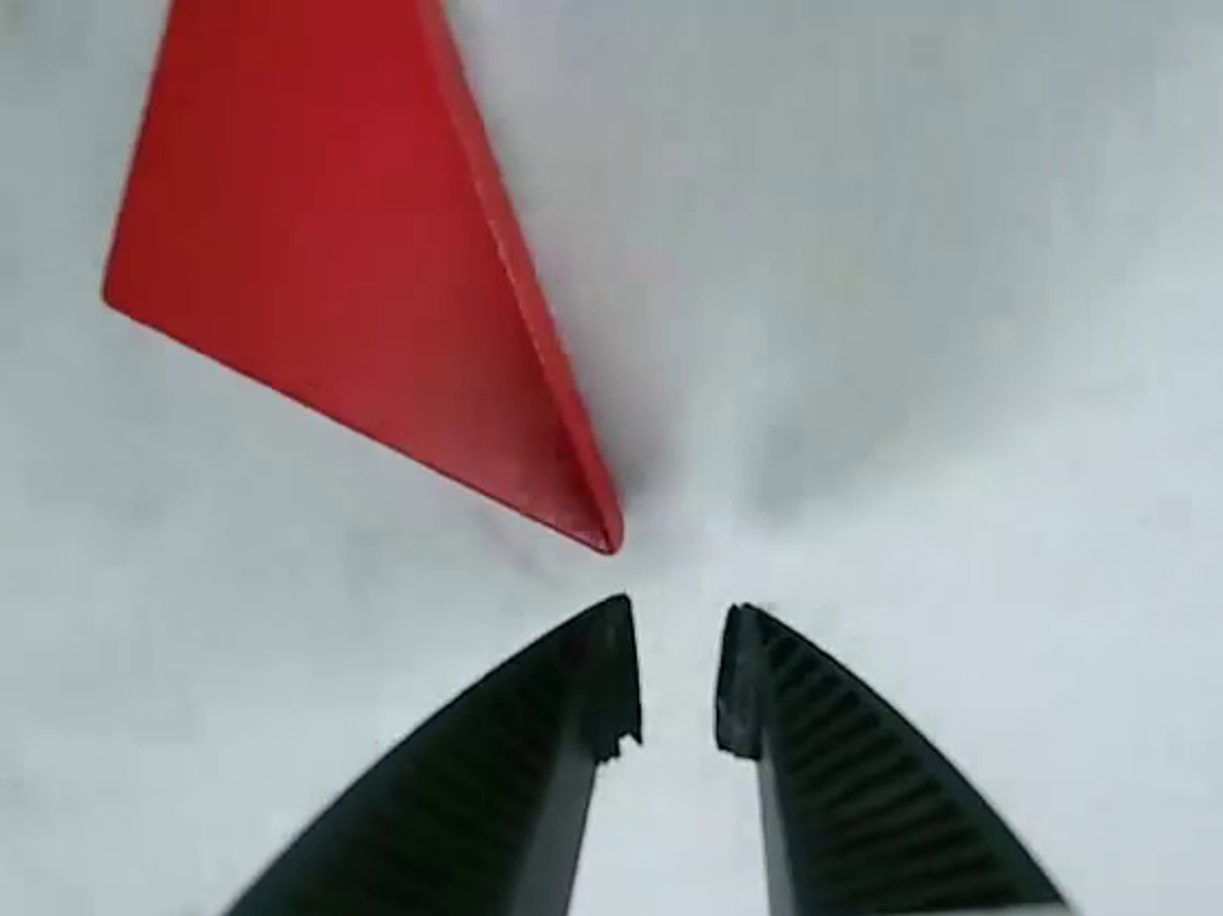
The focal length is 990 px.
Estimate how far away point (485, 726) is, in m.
0.105
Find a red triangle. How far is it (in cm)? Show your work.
Pixel: (323, 246)
Opposite edges: (325, 414), (478, 107)
Apparent size = sqrt((478 - 325)^2 + (414 - 107)^2) = 343 px
True size ≈ 4.5 cm
Depth = focal length * true size / apparent size = 990 * 4.5 / 343 = 13.0 cm
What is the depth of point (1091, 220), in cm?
13.0
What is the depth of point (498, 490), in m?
0.136
